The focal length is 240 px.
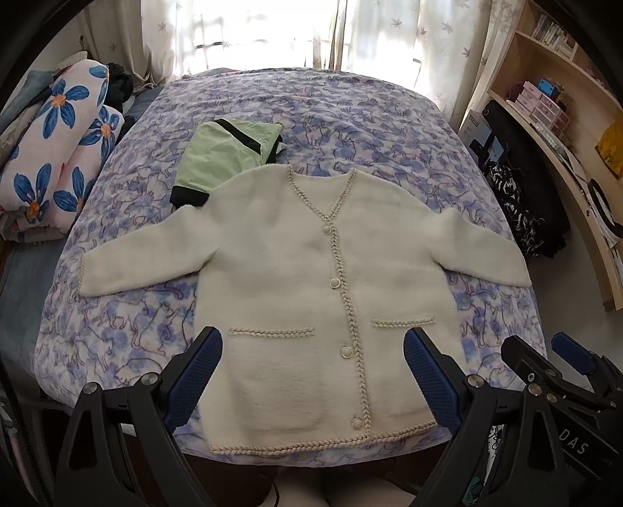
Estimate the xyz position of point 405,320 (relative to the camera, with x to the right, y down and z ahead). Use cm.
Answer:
(18.4, 10.8, 43.3)

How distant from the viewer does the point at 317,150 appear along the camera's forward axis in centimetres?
65.3

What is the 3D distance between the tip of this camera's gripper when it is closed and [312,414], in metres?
0.29

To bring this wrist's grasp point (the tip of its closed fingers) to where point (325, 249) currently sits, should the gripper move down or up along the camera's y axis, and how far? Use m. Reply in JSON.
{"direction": "up", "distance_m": 0.068}

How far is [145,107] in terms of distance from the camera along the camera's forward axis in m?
0.78

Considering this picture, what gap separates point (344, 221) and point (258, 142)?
0.32 metres

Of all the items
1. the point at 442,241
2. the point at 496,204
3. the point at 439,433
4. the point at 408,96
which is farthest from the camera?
the point at 408,96

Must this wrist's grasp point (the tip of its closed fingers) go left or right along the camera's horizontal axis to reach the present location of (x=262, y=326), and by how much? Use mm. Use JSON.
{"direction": "left", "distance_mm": 86}

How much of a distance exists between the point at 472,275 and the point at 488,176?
0.82 meters

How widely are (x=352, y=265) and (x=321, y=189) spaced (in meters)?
0.22

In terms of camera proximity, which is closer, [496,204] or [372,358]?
[372,358]

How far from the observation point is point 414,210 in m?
0.58

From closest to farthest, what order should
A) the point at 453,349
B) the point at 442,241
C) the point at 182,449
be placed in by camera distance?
the point at 182,449 → the point at 453,349 → the point at 442,241

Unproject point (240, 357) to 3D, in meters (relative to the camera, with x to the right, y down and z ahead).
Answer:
(-0.119, 0.159, 0.378)

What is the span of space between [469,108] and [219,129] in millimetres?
1428

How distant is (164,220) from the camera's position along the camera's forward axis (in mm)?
506

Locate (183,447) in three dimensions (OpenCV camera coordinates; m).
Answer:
(-0.219, 0.316, 0.280)

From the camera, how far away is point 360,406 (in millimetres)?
342

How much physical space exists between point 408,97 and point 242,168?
943mm

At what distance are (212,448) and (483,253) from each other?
0.76 m

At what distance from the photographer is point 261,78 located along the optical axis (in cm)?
90.0

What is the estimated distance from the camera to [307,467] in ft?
0.99

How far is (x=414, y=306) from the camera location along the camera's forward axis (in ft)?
1.49

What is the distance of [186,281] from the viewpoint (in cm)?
44.5

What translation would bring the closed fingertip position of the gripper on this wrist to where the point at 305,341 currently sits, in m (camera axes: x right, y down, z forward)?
(-0.009, 0.097, 0.269)

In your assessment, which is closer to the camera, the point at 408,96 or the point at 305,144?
the point at 305,144

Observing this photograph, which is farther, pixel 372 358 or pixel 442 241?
pixel 442 241
